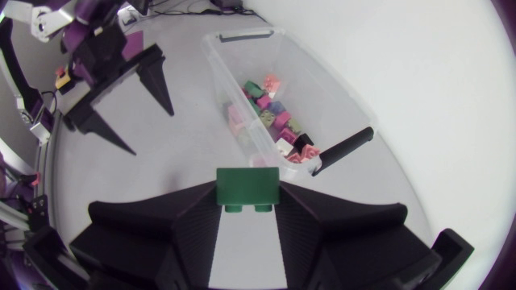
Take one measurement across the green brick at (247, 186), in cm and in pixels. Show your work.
True size: about 2.1 cm
Edge pixels: (247, 167), (247, 205)
Apparent size = 205 - 167 = 38 px
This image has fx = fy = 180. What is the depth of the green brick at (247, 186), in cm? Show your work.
Distance from the camera = focal length * true size / apparent size = 180 * 2.1 / 38 = 9.9 cm
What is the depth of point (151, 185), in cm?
30.4
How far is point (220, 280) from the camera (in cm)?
23.1
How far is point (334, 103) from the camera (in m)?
0.29
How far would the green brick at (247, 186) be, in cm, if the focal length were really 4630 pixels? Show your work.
Distance from the camera = focal length * true size / apparent size = 4630 * 2.1 / 38 = 255.9 cm
